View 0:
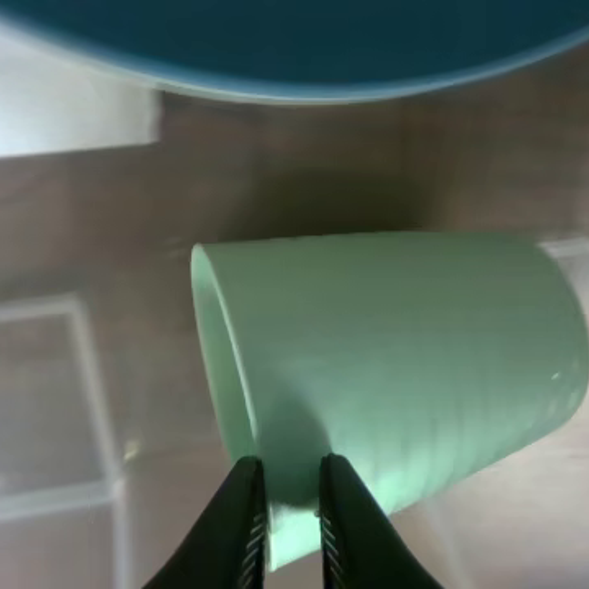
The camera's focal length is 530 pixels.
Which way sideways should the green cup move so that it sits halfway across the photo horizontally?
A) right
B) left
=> B) left
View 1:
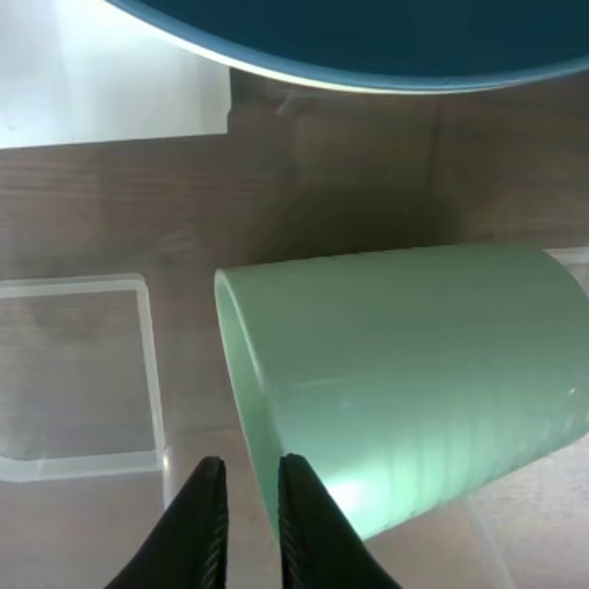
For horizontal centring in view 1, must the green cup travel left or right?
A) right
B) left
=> B) left
